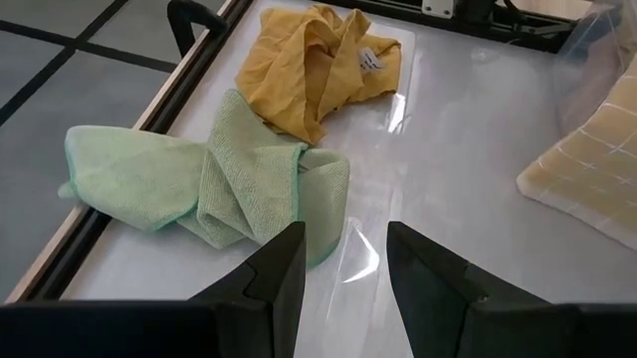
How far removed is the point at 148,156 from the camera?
343 millimetres

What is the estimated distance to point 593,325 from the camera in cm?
3.6

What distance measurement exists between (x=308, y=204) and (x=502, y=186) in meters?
0.249

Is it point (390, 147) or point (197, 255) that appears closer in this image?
point (197, 255)

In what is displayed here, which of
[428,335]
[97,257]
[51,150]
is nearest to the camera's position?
[428,335]

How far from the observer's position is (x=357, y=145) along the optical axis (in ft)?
1.356

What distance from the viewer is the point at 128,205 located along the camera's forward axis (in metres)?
0.318

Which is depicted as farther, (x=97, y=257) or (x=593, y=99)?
(x=593, y=99)

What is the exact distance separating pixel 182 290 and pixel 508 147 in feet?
1.407

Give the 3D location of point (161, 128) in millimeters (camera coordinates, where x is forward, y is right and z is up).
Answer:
(398, -198, 66)

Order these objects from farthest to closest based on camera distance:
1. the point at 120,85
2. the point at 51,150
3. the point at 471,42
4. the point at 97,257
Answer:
the point at 120,85 → the point at 51,150 → the point at 471,42 → the point at 97,257

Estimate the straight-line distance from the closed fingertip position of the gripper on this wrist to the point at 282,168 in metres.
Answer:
0.225

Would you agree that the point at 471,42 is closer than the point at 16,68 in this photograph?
Yes

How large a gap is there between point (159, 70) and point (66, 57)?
520mm

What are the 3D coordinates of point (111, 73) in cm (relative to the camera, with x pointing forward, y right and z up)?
(164.1, -107.5, 56.0)

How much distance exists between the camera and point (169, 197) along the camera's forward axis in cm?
32.4

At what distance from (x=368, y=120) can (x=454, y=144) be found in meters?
0.117

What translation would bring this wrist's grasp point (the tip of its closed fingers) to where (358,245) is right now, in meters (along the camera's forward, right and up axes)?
(0.240, 0.031, -0.049)

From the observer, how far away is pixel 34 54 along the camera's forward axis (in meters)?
1.689

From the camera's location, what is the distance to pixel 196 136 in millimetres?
407

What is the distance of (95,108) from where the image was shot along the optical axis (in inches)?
59.80

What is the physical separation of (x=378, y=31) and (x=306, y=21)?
0.710 ft

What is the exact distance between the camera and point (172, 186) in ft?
1.081

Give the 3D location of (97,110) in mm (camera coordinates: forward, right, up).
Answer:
(1516, -1064, 338)

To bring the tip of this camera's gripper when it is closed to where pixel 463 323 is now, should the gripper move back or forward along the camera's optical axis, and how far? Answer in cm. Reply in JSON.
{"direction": "back", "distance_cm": 4.8}

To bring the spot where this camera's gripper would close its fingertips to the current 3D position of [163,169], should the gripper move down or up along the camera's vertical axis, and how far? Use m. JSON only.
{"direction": "up", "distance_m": 0.032}

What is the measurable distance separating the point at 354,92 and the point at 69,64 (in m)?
1.902
